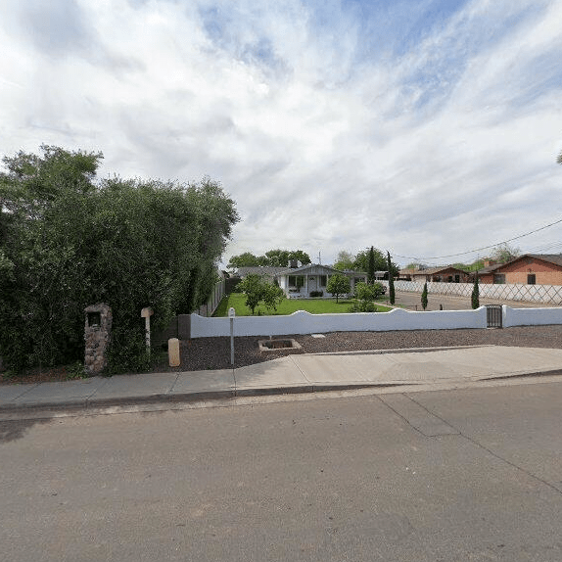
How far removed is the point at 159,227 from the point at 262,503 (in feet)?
24.2

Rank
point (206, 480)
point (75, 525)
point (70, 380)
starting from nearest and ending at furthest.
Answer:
1. point (75, 525)
2. point (206, 480)
3. point (70, 380)

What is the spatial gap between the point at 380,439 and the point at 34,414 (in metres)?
5.66

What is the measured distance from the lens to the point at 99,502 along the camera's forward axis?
341 centimetres

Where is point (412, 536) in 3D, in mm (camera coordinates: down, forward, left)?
(2117, 2857, -1093)

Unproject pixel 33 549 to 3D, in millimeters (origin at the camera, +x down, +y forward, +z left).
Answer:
(2166, 2811, 1991)

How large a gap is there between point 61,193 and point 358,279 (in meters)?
39.4

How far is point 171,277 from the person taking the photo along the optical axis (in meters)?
8.89

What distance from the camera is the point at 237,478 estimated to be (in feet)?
12.5

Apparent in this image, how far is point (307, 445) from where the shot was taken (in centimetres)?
454

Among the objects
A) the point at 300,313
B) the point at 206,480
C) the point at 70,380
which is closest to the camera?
the point at 206,480

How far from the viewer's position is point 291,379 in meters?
7.26

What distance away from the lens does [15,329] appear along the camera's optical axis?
7.70 meters

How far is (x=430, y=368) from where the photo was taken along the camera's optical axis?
809 centimetres

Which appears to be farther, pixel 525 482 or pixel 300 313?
pixel 300 313

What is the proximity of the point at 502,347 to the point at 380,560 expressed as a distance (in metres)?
9.64

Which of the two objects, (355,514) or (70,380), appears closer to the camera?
(355,514)

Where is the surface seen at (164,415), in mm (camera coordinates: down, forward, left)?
(2243, 5759, 1930)

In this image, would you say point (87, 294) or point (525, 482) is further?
point (87, 294)

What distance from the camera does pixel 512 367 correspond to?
8.07 meters

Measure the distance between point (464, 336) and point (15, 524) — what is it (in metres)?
12.5

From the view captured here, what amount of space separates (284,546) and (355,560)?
57 cm

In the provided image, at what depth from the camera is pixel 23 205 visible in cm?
845
